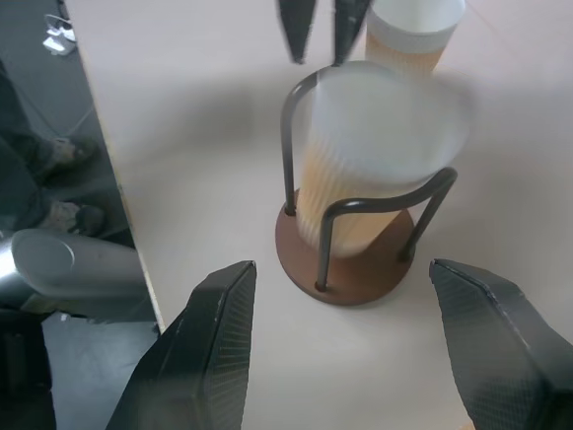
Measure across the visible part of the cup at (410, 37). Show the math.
Actual size: about 6.2 cm
Endpoints: (367, 37), (450, 37)
Size in the image = 450 - 367 = 83 px
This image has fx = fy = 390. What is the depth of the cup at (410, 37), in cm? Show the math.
Distance from the camera = focal length * actual size / size in the image = 390 * 6.2 / 83 = 29.1 cm
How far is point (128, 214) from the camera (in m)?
0.312
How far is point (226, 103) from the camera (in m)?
0.356
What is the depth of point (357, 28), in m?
0.151
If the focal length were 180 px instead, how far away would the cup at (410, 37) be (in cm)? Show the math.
Distance from the camera = focal length * actual size / size in the image = 180 * 6.2 / 83 = 13.4 cm
